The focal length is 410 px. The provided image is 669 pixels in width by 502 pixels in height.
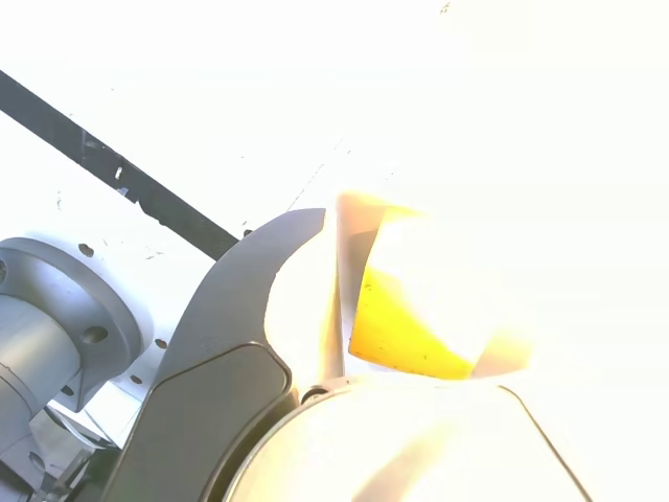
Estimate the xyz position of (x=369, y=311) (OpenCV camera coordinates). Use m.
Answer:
(0.012, 0.019, 0.132)

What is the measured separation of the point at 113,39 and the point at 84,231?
0.10 meters

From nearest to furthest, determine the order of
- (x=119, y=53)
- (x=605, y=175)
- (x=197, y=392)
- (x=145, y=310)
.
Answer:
(x=197, y=392) → (x=605, y=175) → (x=119, y=53) → (x=145, y=310)

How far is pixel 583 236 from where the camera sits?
0.14m

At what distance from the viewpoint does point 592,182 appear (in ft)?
0.41

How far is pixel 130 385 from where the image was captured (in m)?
0.29

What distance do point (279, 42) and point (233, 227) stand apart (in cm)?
7.9

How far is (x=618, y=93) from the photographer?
110 millimetres

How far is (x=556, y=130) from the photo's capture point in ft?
0.39

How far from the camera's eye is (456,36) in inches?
4.48

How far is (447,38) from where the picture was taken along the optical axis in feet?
0.38

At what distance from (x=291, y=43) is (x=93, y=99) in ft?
0.29

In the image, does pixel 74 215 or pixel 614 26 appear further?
pixel 74 215

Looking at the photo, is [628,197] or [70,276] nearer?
[628,197]

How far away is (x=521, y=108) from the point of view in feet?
0.39

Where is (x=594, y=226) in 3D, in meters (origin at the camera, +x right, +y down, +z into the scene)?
(0.086, -0.008, 0.133)

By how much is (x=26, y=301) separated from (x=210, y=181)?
138 mm

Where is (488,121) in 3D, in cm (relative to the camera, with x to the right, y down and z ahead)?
(4.8, -4.0, 12.4)

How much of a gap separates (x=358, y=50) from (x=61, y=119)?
0.431ft

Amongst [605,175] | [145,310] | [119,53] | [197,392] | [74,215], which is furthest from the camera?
[145,310]

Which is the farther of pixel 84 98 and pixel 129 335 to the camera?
pixel 129 335

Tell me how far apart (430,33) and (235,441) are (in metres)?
0.11

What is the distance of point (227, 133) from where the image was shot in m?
0.15
